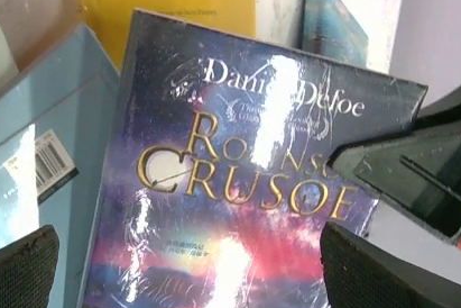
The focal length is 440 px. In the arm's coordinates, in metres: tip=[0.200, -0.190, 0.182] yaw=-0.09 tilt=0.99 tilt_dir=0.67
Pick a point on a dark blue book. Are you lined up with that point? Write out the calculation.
Dark blue book: pixel (204, 297)
Going straight down, the gripper lands at: (8, 172)
Error right in the image ≈ 0.073 m
Error up in the image ≈ -0.077 m
Image right, in the arm's axes = (cos(yaw), sin(yaw)) = (cos(-0.09), sin(-0.09)) = (0.996, -0.090)
Image up, in the arm's axes = (-sin(yaw), cos(yaw)) = (0.090, 0.996)
Move = error right × image right + error up × image up = 0.073 × (0.996, -0.090) + (-0.077) × (0.090, 0.996) = (0.066, -0.083) m
New position = tip + move = (0.200, -0.190) + (0.066, -0.083) = (0.266, -0.273) m
Distance to move = √(0.066² + (-0.083)²) = 0.106 m
Lined up (within 0.02 m)? 0.106 ≥ 0.02, so no
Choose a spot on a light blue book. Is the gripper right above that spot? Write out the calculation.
Light blue book: pixel (20, 171)
Going straight down, the gripper lands at: (8, 172)
Error right in the image ≈ 0.006 m
Error up in the image ≈ 0.000 m
Image right, in the arm's axes = (cos(yaw), sin(yaw)) = (cos(-0.09), sin(-0.09)) = (0.996, -0.090)
Image up, in the arm's axes = (-sin(yaw), cos(yaw)) = (0.090, 0.996)
Move = error right × image right + error up × image up = 0.006 × (0.996, -0.090) + 0.000 × (0.090, 0.996) = (0.006, -0.001) m
New position = tip + move = (0.200, -0.190) + (0.006, -0.001) = (0.206, -0.191) m
Distance to move = √(0.006² + (-0.001)²) = 0.006 m
Lined up (within 0.02 m)? 0.006 < 0.02, so yes
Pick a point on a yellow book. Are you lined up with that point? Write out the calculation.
Yellow book: pixel (222, 5)
Going straight down, the gripper lands at: (8, 172)
Error right in the image ≈ 0.171 m
Error up in the image ≈ 0.096 m
Image right, in the arm's axes = (cos(yaw), sin(yaw)) = (cos(-0.09), sin(-0.09)) = (0.996, -0.090)
Image up, in the arm's axes = (-sin(yaw), cos(yaw)) = (0.090, 0.996)
Move = error right × image right + error up × image up = 0.171 × (0.996, -0.090) + 0.096 × (0.090, 0.996) = (0.179, 0.080) m
New position = tip + move = (0.200, -0.190) + (0.179, 0.080) = (0.379, -0.110) m
Distance to move = √(0.179² + 0.080²) = 0.196 m
Lined up (within 0.02 m)? 0.196 ≥ 0.02, so no
